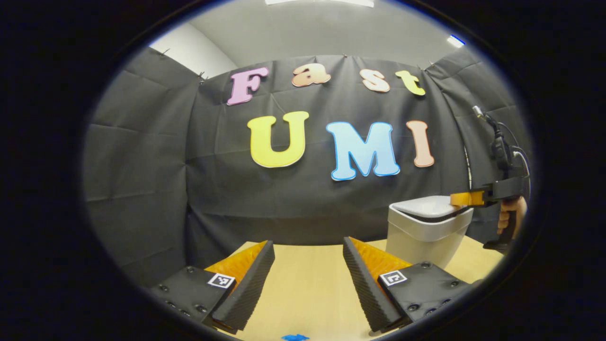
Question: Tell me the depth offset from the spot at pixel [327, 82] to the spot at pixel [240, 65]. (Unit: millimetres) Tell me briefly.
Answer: Approximately 754 mm.

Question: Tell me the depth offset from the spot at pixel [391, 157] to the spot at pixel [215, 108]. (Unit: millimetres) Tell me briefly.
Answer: Approximately 120 mm.

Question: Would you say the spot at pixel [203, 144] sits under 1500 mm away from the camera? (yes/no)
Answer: yes

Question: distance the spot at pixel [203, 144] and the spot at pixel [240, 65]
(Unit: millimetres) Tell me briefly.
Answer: Looks like 1740 mm.

